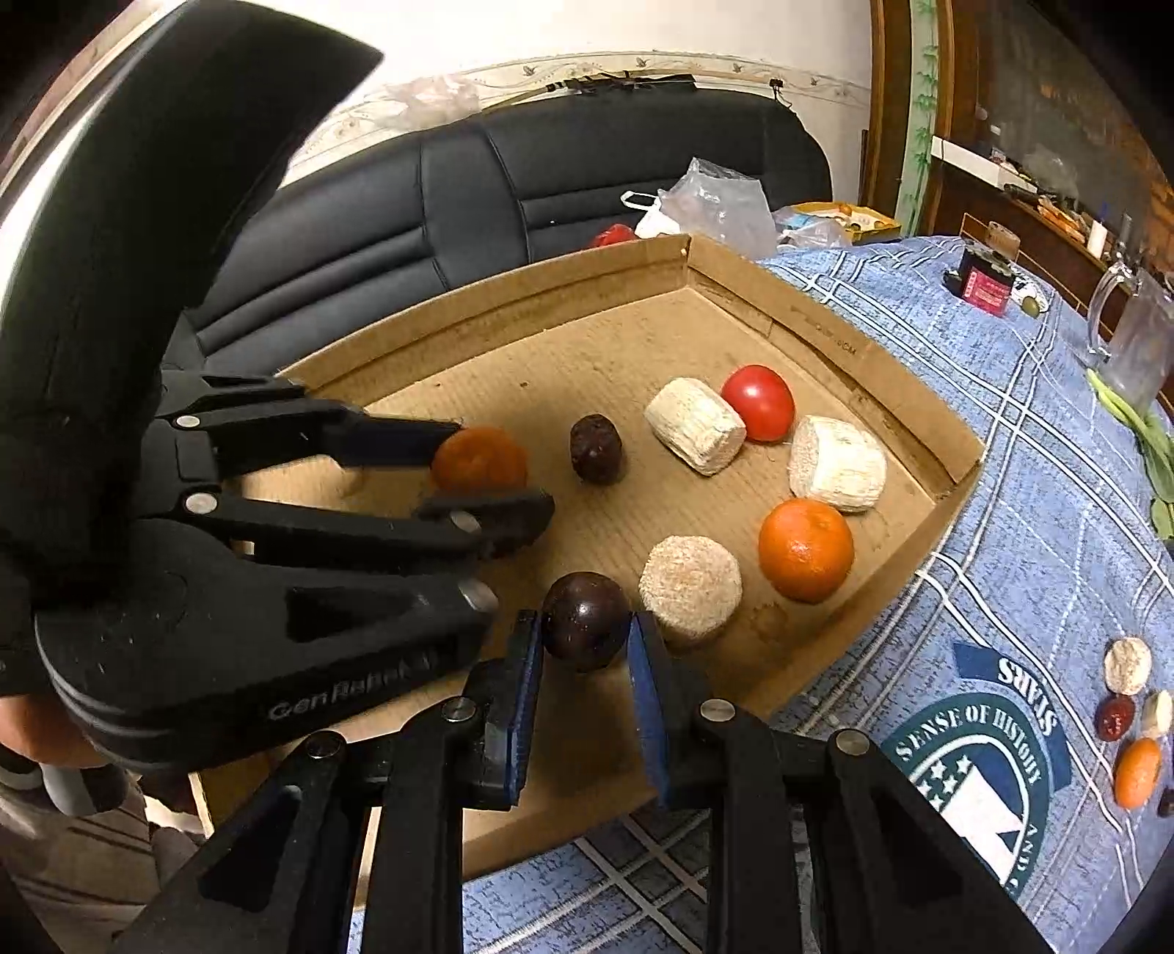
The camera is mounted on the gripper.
**Question:** If the dark round fruit @ 585,621 is ranked as more distant from the camera than the tomato @ 760,402, is that ranking wrong or correct?
**Answer:** wrong

**Question:** For which would a laser rangefinder at the camera measure a longer light flight time: the dark round fruit @ 585,621 or the tomato @ 760,402?
**Answer:** the tomato

